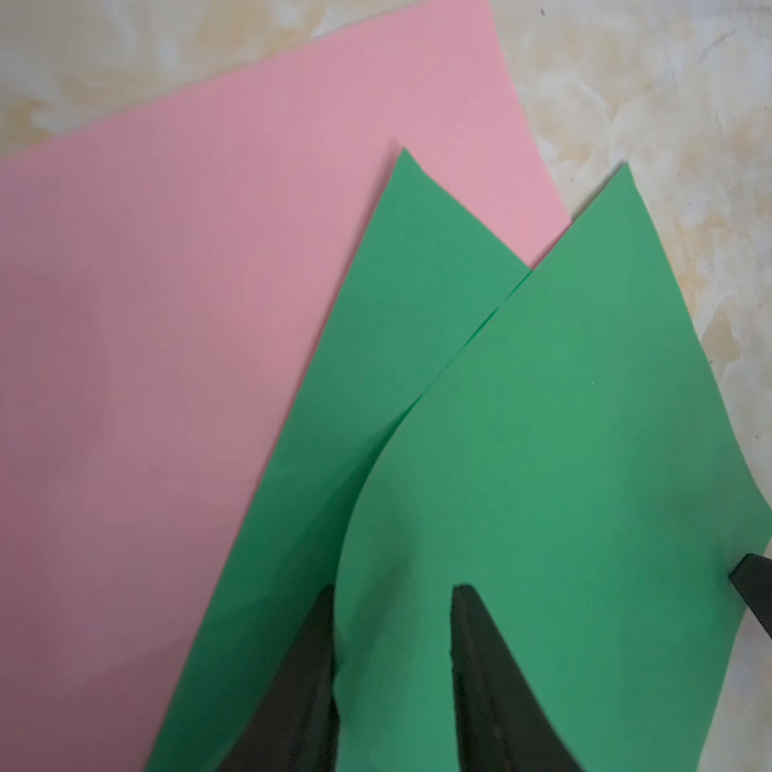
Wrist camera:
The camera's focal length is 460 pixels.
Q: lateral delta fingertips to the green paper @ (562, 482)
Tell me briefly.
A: Probably 4.9 centimetres to the right.
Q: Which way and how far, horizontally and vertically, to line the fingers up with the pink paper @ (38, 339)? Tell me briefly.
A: You'd go 5.8 centimetres to the left and 5.8 centimetres up.
